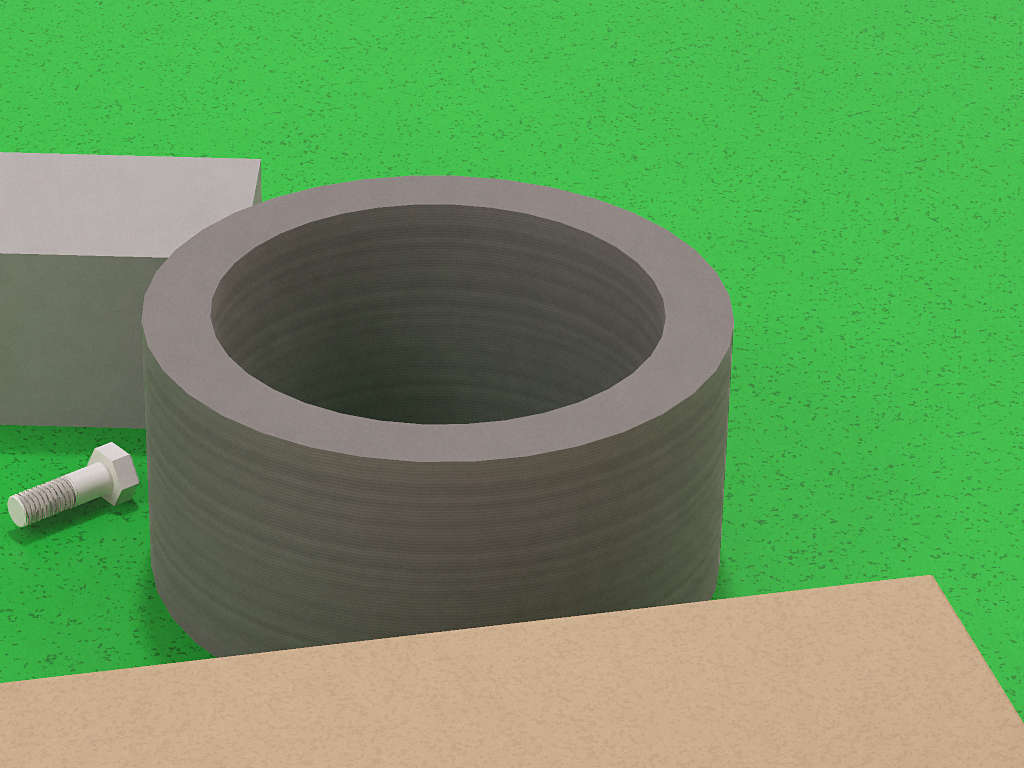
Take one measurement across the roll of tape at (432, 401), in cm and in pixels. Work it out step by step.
Physical size ~ 9.7 cm
Endpoints: (146, 435), (730, 367)
Size in the image = sqrt((730 - 146)**2 + (435 - 367)**2) = 588 px
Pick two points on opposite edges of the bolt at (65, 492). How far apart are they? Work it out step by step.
Physical size ~ 2.4 cm
Endpoints: (10, 515), (133, 465)
Size in the image = sqrt((133 - 10)**2 + (515 - 465)**2) = 133 px
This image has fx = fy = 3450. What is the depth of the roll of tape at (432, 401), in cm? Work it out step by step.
Depth = focal length * physical size / size in the image = 3450 * 9.7 / 588 = 56.9 cm
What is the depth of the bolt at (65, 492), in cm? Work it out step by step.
Depth = focal length * physical size / size in the image = 3450 * 2.4 / 133 = 62.3 cm
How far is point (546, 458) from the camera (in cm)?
53.8
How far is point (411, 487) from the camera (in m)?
0.537
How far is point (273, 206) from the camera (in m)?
0.608
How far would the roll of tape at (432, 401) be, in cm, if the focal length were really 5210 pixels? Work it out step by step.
Depth = focal length * physical size / size in the image = 5210 * 9.7 / 588 = 85.9 cm
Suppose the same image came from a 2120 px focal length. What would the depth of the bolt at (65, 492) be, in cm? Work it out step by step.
Depth = focal length * physical size / size in the image = 2120 * 2.4 / 133 = 38.3 cm
